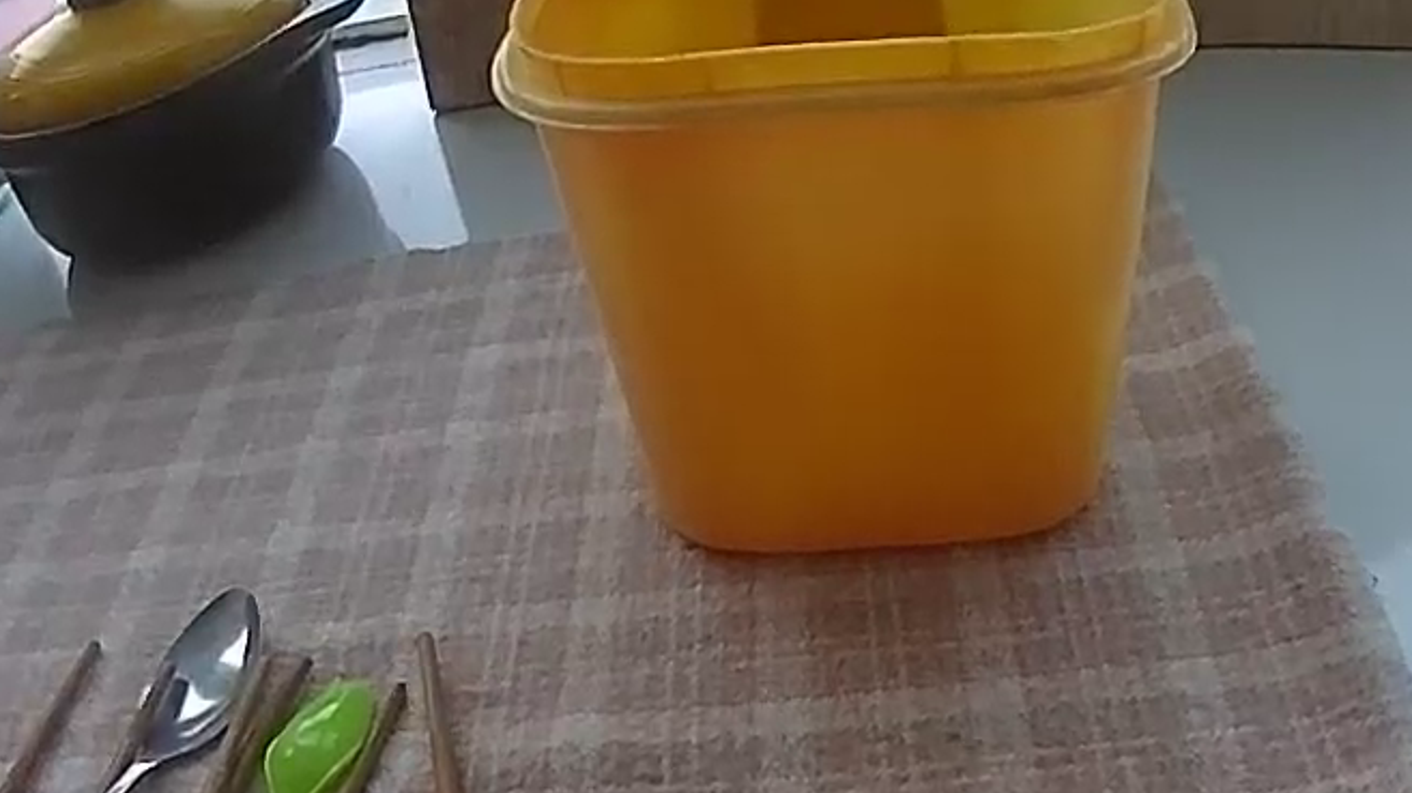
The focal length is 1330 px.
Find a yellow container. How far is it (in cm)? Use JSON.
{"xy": [841, 127], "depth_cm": 23.9}
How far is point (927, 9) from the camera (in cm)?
32.8
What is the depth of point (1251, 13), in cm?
53.6
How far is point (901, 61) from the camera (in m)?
0.229
